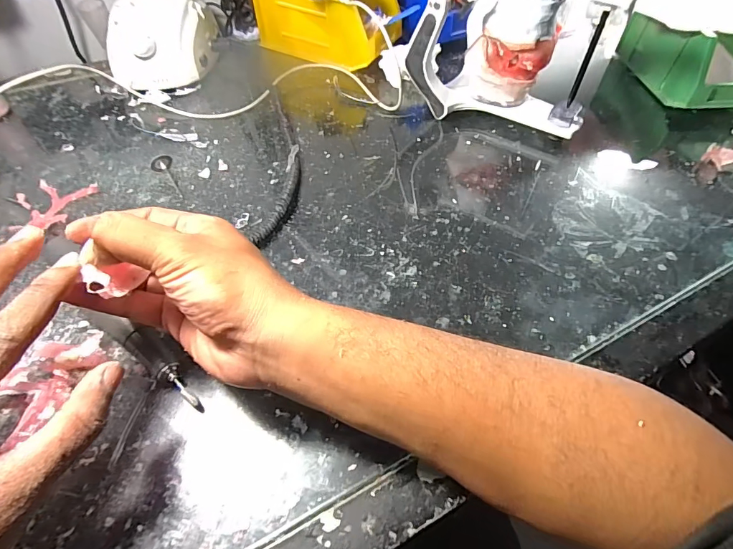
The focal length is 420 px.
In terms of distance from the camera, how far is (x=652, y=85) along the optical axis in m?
0.503

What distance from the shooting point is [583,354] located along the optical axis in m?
0.300

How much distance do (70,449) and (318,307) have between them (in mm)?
123

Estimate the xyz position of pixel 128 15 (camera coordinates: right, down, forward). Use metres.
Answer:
(-0.264, -0.290, 0.452)

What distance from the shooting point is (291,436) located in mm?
268

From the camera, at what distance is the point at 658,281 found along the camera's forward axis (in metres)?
0.335

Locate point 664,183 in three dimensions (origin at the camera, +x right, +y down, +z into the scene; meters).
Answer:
(0.302, -0.093, 0.405)

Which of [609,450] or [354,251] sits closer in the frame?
[609,450]

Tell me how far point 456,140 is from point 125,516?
0.412 m

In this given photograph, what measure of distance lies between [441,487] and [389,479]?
1.19 inches

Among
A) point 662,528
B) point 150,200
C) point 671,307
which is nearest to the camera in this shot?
point 662,528

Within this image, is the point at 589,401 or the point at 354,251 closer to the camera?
the point at 589,401

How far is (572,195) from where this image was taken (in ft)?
1.283

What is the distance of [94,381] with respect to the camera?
0.209 metres

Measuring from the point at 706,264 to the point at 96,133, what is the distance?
1.979 feet

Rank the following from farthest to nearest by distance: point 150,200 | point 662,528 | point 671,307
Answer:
1. point 150,200
2. point 671,307
3. point 662,528

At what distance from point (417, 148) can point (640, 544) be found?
35.7 cm

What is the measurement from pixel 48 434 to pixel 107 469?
0.078 metres

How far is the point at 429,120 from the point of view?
46.9 centimetres

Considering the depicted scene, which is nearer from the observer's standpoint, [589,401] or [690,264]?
[589,401]

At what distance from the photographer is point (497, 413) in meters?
0.203

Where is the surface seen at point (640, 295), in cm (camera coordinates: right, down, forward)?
(21.9, 1.6, 32.7)

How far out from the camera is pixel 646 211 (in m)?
0.381
